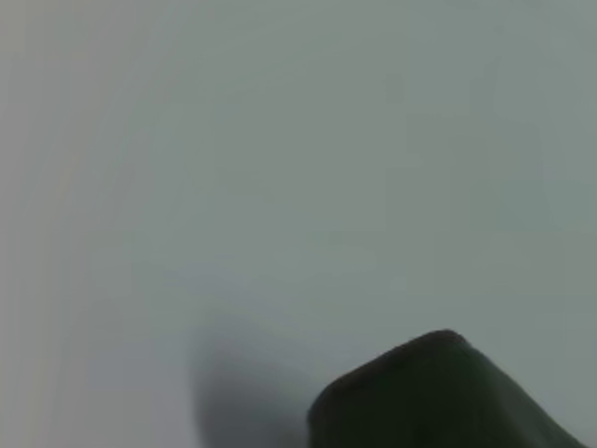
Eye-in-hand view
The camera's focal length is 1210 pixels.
I'm wondering how far point column 532, row 142 is from point column 588, row 210.
Options: 1.0 cm | 1.6 cm | 2.7 cm | 0.6 cm
2.7 cm
I'm wondering how far point column 211, row 447 is from point column 126, row 235.
Options: 9.3 cm | 4.2 cm
4.2 cm
I'm wondering how far point column 213, row 353 is from point column 269, row 142.
Options: 0.7 cm | 6.2 cm | 3.0 cm | 1.5 cm
6.2 cm
How far is point column 211, row 447 from where the picture was taken?
Options: 10.2 cm | 45.5 cm | 21.6 cm | 4.9 cm
21.6 cm
Looking at this photo, what's the depth of point column 532, row 142?
Options: 103.3 cm | 61.2 cm | 36.2 cm | 174.4 cm
36.2 cm
Estimate how far from the lens point column 126, row 235 is.
Options: 22.6 cm | 11.2 cm
22.6 cm
Which has the lower depth value, point column 588, row 210 or point column 295, row 2?
Options: point column 295, row 2 | point column 588, row 210
point column 295, row 2
Which is closest to the camera between point column 213, row 353 and point column 269, row 142?
Options: point column 213, row 353 | point column 269, row 142
point column 213, row 353
